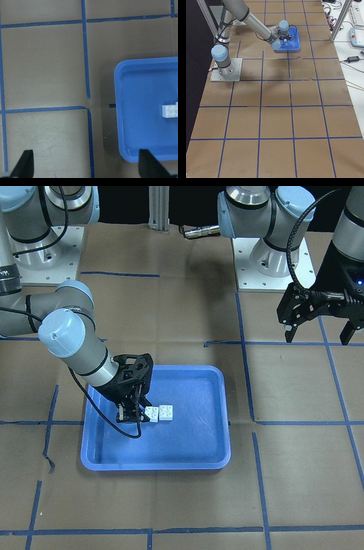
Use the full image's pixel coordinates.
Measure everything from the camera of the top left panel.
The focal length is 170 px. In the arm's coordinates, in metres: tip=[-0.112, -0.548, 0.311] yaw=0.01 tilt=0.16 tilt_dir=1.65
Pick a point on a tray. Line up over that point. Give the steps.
Tray: at (139, 111)
Going straight down, the gripper lands at: (80, 115)
Offset right in the picture ≈ 0.162 m
Offset up in the picture ≈ 0.009 m
Picture right, in the arm's axes = (cos(yaw), sin(yaw)) = (cos(0.01), sin(0.01)) = (1.000, 0.010)
Picture up, in the arm's axes = (-sin(yaw), cos(yaw)) = (-0.010, 1.000)
Move = offset right × picture right + offset up × picture up = 0.162 × (1.000, 0.010) + 0.009 × (-0.010, 1.000) = (0.162, 0.011) m
Goal = tip + move = (-0.112, -0.548) + (0.162, 0.011) = (0.050, -0.537) m
Length of the move = √(0.162² + 0.011²) = 0.162 m
Lined up to begin with (within 0.02 m)? 0.162 ≥ 0.02, so no
